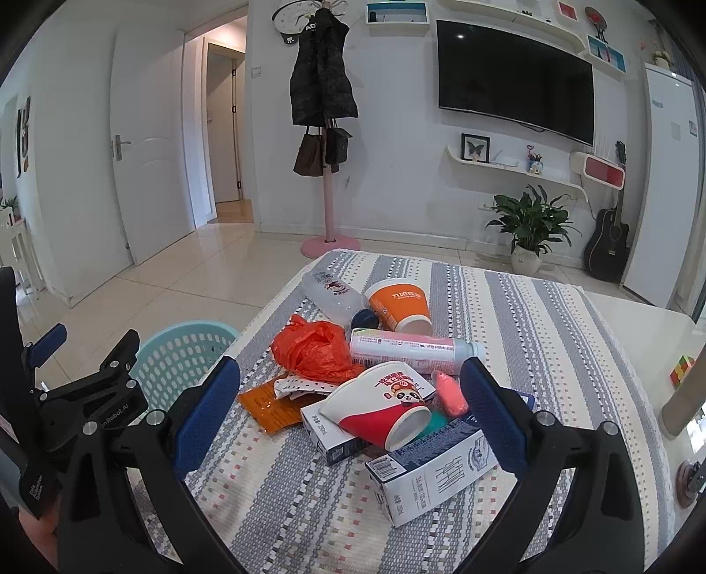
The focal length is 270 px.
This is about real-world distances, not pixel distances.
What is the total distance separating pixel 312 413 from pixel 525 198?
159.6 centimetres

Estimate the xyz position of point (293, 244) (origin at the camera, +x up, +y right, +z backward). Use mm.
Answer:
(283, -386, -1770)

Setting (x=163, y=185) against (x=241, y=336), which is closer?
(x=241, y=336)

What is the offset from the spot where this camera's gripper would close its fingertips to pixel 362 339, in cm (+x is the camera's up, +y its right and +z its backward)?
(-2.5, 1.1, -18.8)

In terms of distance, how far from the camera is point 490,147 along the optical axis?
4.378 ft

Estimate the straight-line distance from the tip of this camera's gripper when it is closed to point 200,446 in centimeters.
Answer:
8.1

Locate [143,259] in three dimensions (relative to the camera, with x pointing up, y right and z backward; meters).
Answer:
(0.207, -1.590, -1.624)

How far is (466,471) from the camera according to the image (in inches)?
6.93

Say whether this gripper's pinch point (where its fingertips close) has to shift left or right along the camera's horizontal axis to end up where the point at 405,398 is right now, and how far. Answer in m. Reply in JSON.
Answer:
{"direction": "right", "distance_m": 0.044}

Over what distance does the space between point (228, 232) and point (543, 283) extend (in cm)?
215.2

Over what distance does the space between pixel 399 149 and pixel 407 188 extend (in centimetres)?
25.6

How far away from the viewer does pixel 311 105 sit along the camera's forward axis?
1.112 meters

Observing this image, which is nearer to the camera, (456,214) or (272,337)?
(272,337)

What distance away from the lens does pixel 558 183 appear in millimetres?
1281

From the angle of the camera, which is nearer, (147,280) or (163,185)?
(147,280)

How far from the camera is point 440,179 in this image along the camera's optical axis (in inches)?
60.14

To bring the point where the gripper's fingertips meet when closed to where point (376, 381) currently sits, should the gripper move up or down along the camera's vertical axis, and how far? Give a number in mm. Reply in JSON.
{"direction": "down", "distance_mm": 50}

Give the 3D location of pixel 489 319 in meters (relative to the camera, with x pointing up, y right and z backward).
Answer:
(-0.054, 0.234, -0.421)

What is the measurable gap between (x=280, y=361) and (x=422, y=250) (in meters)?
1.510

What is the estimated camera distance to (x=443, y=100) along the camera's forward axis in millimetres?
1227

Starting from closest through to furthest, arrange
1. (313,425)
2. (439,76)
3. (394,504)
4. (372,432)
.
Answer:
(394,504), (372,432), (313,425), (439,76)

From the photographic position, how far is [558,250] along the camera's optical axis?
58.46 inches

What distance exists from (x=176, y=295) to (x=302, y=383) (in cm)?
130.3

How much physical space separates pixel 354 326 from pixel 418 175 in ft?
4.748

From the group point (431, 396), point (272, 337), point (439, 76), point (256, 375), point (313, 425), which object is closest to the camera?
point (313, 425)

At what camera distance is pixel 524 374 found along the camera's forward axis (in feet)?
1.019

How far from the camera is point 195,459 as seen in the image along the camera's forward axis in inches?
2.43
